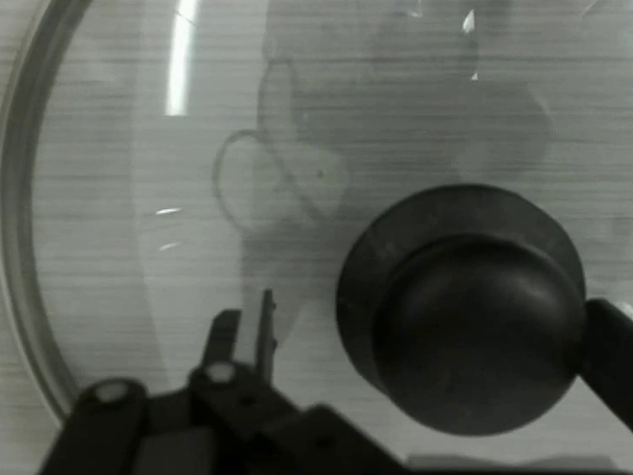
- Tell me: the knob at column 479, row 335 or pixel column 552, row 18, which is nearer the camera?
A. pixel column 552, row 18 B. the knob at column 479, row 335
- B
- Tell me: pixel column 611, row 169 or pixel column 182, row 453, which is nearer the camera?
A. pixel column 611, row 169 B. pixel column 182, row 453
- B
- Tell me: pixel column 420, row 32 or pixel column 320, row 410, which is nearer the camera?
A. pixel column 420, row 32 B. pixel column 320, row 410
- B
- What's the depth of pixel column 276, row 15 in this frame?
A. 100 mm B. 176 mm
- B
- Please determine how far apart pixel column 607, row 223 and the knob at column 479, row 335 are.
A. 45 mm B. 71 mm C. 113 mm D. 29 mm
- B
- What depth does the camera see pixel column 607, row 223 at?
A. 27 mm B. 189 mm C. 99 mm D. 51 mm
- B
